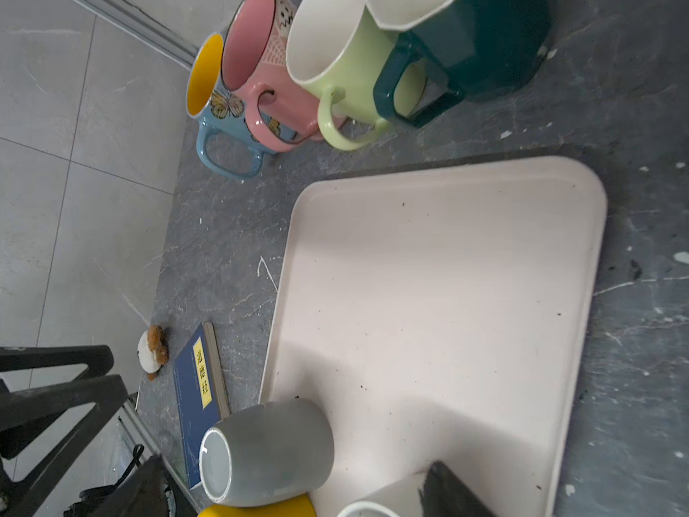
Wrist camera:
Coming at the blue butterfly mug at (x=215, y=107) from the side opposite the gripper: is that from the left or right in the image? left
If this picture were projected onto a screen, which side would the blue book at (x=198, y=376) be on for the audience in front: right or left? left
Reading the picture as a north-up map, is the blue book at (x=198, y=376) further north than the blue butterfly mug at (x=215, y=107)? no
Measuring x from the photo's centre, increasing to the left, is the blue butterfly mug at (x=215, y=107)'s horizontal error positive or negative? positive
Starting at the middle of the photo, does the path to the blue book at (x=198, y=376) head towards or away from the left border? towards
